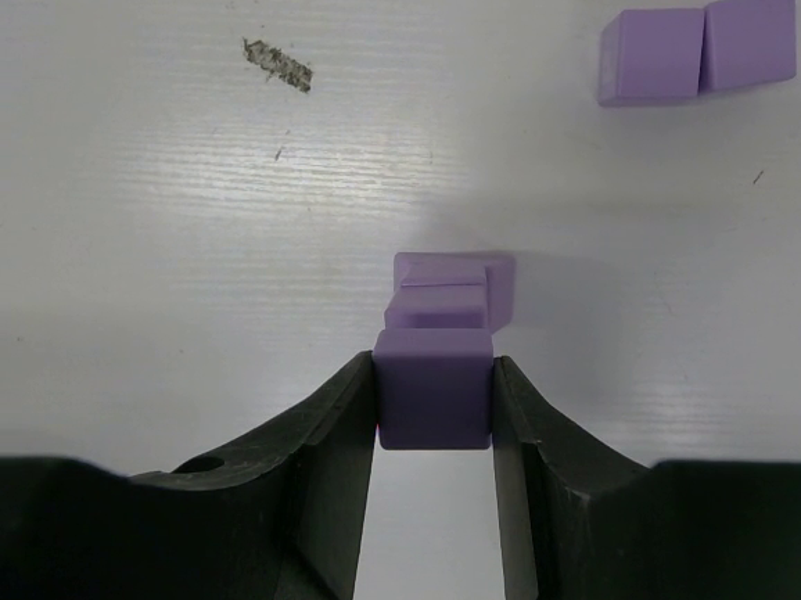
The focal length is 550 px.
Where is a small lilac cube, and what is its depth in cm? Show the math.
Location: (433, 372)
Edge pixels: (433, 329), (433, 448)
Apparent size = 448 - 329 = 119 px
Physical size: about 3.1 cm
Distance from the camera = focal length * physical size / apparent size = 550 * 3.1 / 119 = 14.3 cm
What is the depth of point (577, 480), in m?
0.07
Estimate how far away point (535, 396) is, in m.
0.11
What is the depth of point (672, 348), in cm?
24.6
